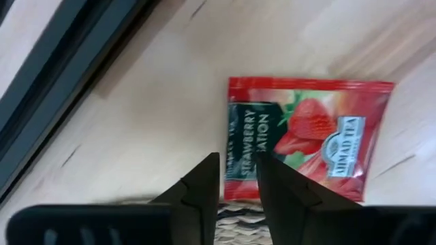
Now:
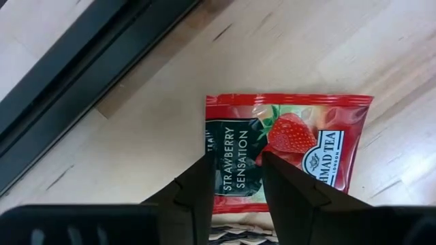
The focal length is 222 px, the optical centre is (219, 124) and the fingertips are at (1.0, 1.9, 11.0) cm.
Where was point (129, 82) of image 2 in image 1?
[119, 63]
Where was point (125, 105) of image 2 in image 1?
[118, 86]
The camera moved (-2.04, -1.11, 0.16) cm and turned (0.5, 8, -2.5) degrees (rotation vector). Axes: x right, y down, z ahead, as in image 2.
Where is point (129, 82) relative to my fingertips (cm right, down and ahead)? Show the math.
Match in image 1: (119, 63)
Lens distortion: small
Corrected for the turn = (119, 63) rotated by (-0.5, -8, 2.5) degrees = (82, 55)
Disparity in x = 82 - 129 = -47 px
Pixels from centre = 82 - 219 = -137 px
Depth = (focal length * move right - pixels from centre * move ahead) / disparity = (222 * (-2.04) - (-137) * 0.16) / (-47) = (-452.88 - (-21.92)) / (-47) = -430.96 / (-47) = 9.2 cm
Right of the camera = (x - centre x) * depth / focal length = (129 - 219) * 9.2 / 222 = -3.7 cm
Down from the camera = (y - centre y) * depth / focal length = (82 - 124) * 9.2 / 222 = -1.7 cm
From the fingertips = (right, down, depth) - fingertips = (-3.7, -1.7, 9.2) - (1.0, 1.9, 11.0) = (-4.7, -3.6, -1.8) cm
Is that point where the fingertips would close? no
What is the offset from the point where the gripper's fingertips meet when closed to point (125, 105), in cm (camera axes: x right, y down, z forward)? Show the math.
Match in image 1: (118, 86)
Lens distortion: small
Corrected for the turn = (118, 86) rotated by (-0.5, -8, 2.5) degrees = (80, 80)
Disparity in x = 80 - 125 = -45 px
Pixels from centre = 80 - 219 = -139 px
Depth = (focal length * move right - pixels from centre * move ahead) / disparity = (222 * (-2.04) - (-139) * 0.16) / (-45) = (-452.88 - (-22.24)) / (-45) = -430.64 / (-45) = 9.6 cm
Right of the camera = (x - centre x) * depth / focal length = (125 - 219) * 9.6 / 222 = -4.1 cm
Down from the camera = (y - centre y) * depth / focal length = (105 - 124) * 9.6 / 222 = -0.8 cm
From the fingertips = (right, down, depth) - fingertips = (-4.1, -0.8, 9.6) - (1.0, 1.9, 11.0) = (-5.1, -2.7, -1.4) cm
Is that point where the fingertips would close? no
